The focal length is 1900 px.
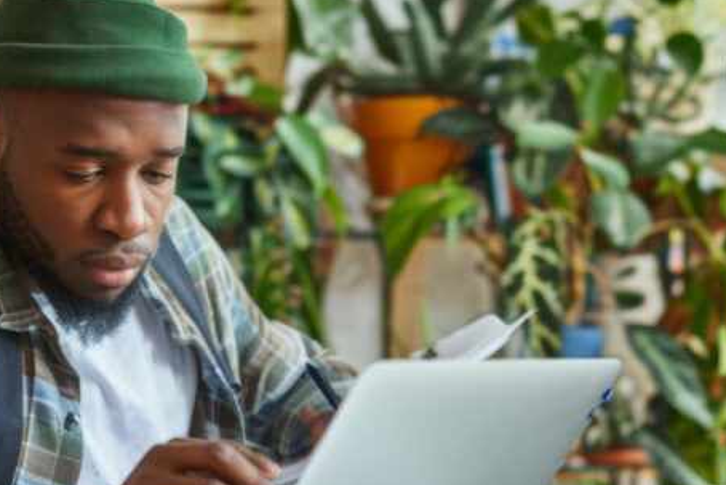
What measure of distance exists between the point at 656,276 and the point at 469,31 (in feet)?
2.22

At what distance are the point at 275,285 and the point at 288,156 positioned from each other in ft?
0.84

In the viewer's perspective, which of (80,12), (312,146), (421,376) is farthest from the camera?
(312,146)

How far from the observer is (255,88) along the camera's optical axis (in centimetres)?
362

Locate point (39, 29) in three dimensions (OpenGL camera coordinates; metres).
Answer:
(-0.31, 0.20, -1.83)

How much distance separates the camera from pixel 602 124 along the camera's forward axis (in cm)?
373

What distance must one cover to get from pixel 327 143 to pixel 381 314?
544 mm

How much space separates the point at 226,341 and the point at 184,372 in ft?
0.26

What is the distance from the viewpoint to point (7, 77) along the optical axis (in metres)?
1.83

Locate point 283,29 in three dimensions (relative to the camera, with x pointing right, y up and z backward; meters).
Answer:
(-0.15, 0.41, -3.72)

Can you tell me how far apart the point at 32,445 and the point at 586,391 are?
69 cm

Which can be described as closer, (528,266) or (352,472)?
(352,472)

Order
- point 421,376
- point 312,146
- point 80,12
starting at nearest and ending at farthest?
1. point 421,376
2. point 80,12
3. point 312,146

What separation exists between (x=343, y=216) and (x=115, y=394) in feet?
5.92

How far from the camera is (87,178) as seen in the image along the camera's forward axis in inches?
72.3

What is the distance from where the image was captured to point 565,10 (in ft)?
13.8

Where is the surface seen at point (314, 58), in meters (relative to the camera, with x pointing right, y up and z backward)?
(-0.10, 0.37, -3.89)

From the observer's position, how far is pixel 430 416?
121 cm

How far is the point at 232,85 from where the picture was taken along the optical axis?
143 inches

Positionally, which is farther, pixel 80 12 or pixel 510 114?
pixel 510 114

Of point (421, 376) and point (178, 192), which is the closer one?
point (421, 376)

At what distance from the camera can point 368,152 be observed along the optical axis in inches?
155

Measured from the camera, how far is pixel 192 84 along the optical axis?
6.10 feet
